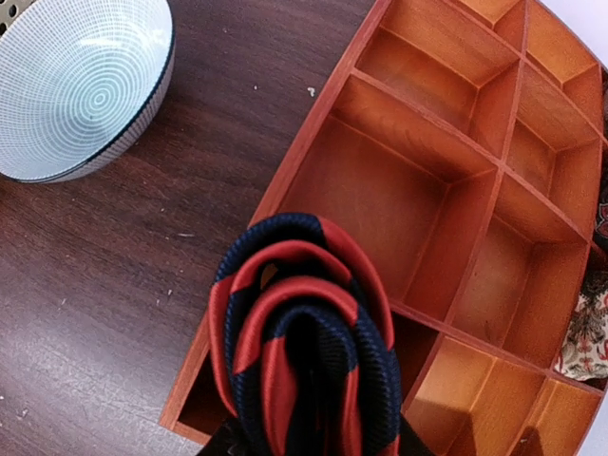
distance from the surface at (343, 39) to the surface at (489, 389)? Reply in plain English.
approx 24.6 centimeters

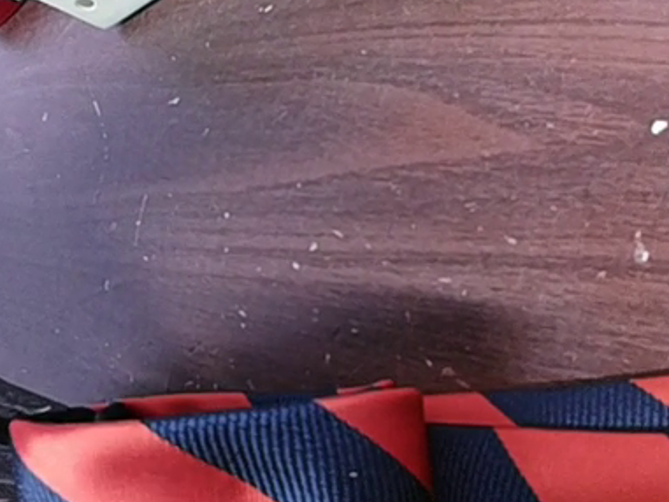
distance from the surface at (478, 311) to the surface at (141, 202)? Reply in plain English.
approx 13.1 centimeters

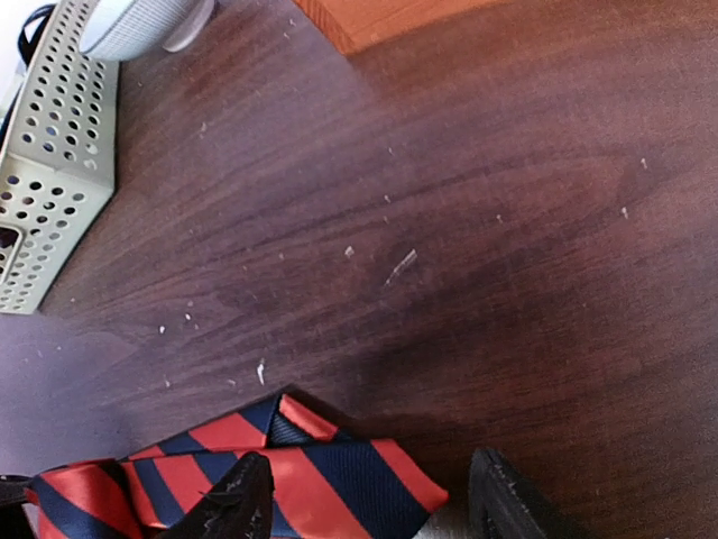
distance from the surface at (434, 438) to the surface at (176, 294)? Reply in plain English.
approx 12.7 centimeters

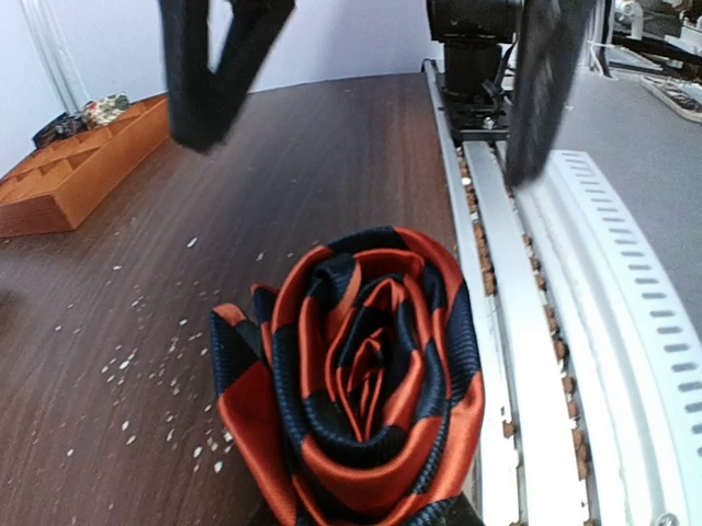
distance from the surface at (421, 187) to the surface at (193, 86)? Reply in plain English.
approx 20.0 centimeters

